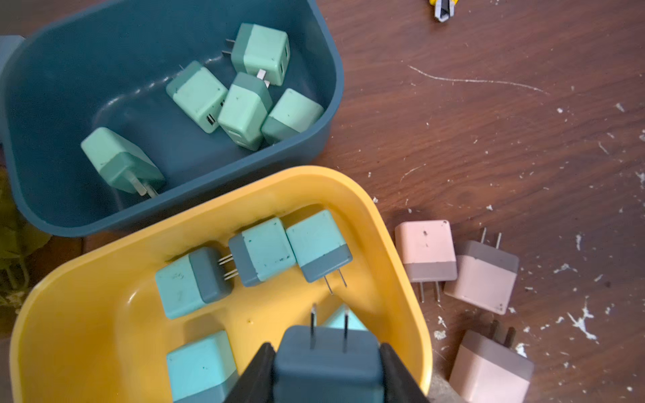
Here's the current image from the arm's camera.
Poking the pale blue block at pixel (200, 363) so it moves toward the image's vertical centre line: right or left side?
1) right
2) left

2) left

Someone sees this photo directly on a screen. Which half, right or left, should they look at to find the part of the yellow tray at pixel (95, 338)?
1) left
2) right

1) left

